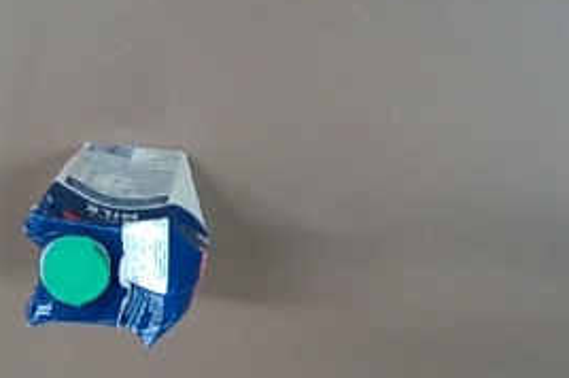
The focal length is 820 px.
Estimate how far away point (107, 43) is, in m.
0.55
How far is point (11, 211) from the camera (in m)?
0.58
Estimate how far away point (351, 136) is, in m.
0.57
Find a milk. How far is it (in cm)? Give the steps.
Location: (115, 268)
Endpoints: (23, 225), (204, 254)
Size in the image = √((204 − 23)² + (254 − 225)²) = 183 px
Physical size ≈ 8.9 cm
Depth = focal length × physical size / size in the image = 820 × 8.9 / 183 = 39.9 cm
